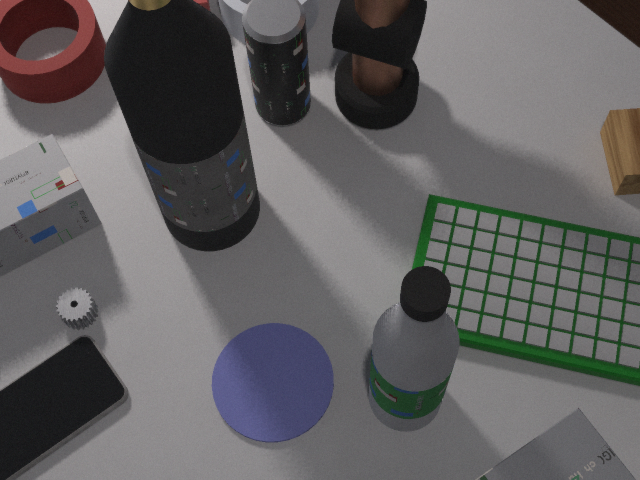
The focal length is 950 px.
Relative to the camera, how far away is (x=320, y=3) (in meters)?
0.956

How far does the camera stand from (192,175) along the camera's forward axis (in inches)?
28.21

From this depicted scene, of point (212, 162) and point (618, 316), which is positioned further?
point (618, 316)

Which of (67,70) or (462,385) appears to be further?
(67,70)

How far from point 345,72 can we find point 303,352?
266 millimetres

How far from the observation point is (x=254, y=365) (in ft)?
2.592

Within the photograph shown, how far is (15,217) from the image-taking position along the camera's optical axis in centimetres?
78.4

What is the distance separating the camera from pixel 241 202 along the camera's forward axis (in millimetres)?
791

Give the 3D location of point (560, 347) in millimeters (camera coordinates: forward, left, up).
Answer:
(776, -197, -88)

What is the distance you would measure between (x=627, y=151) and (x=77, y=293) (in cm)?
49.2

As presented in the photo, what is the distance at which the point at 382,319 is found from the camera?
65.0cm

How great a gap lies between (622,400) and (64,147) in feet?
1.795

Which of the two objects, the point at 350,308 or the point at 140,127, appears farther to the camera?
the point at 350,308

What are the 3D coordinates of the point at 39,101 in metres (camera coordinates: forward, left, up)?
(0.910, 0.270, 0.133)

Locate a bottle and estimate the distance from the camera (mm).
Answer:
(413, 352), 621 mm

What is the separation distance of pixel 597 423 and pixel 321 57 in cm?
42.8

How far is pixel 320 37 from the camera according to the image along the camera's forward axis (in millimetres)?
938

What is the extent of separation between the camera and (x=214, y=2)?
0.960 meters
